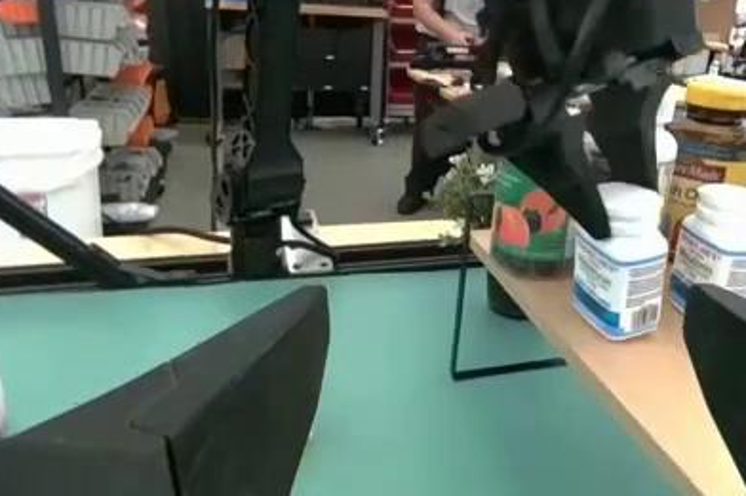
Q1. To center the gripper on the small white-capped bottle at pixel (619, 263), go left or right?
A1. right

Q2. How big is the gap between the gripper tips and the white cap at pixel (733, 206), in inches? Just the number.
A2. 11.7

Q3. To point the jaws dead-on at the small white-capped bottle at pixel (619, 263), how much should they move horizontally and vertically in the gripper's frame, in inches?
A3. right 3.4 and down 3.8

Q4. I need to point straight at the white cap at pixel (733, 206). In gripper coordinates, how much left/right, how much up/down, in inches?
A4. right 6.2 and down 2.9

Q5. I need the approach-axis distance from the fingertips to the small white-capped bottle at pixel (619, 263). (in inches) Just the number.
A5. 8.4

